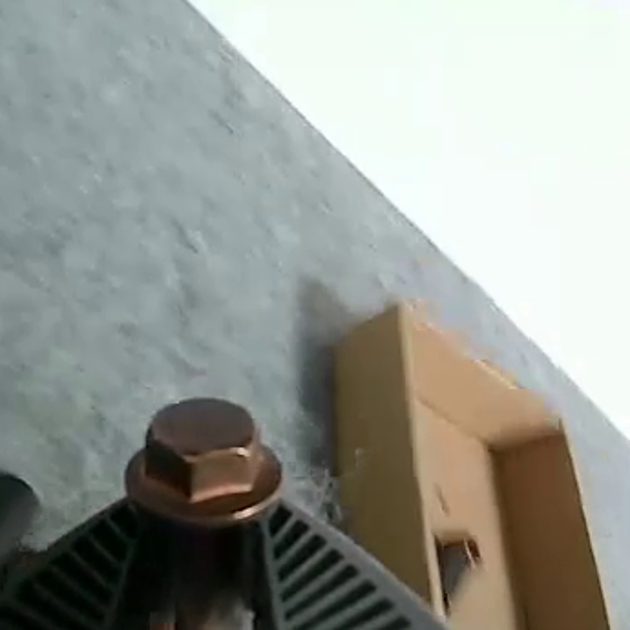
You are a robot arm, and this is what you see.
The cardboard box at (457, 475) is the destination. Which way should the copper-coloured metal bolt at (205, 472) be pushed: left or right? Right
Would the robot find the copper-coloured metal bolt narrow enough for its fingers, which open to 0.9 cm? No
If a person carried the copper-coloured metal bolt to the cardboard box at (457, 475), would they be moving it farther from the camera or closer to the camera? Farther
